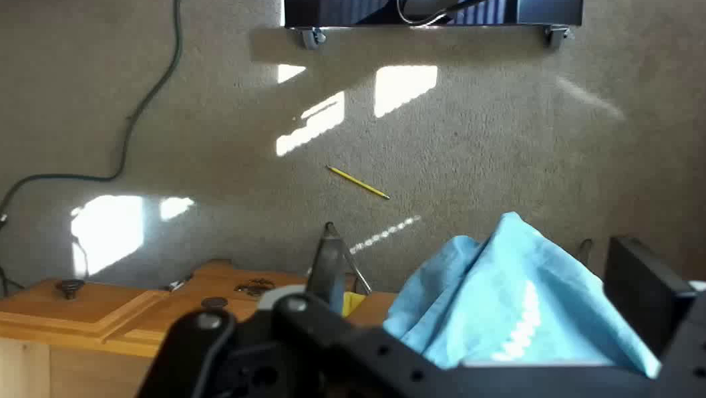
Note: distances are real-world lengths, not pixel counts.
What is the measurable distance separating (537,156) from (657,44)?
1.129ft

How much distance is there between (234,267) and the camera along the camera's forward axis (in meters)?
1.273

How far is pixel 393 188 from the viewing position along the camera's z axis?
117.6cm

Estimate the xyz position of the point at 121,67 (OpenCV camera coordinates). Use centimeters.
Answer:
(-55.5, -31.8, 121.9)

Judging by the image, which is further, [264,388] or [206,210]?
[206,210]

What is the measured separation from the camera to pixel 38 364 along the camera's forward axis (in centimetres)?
70.1

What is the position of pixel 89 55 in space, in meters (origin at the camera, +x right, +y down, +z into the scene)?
(-0.631, -0.345, 1.225)

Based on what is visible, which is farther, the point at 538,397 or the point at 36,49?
the point at 36,49

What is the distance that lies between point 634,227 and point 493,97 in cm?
44.6

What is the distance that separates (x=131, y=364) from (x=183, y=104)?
687 millimetres

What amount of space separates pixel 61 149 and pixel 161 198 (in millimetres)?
279

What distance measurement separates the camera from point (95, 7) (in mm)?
1199

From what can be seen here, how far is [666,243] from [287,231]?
2.971ft

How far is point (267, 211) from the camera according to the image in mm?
1236

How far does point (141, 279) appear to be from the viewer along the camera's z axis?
1.322m

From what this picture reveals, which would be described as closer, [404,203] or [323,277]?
[323,277]

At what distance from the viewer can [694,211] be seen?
42.34 inches

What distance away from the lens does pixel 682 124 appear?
1.043 m

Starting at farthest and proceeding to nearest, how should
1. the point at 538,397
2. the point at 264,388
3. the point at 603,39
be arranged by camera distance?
the point at 603,39, the point at 264,388, the point at 538,397

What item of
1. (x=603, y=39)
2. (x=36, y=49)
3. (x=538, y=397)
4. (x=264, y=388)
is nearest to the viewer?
(x=538, y=397)

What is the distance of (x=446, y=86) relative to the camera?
3.645ft

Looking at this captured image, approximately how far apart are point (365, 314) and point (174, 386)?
0.671 metres

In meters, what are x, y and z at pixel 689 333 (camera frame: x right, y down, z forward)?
(0.066, 0.026, 0.092)
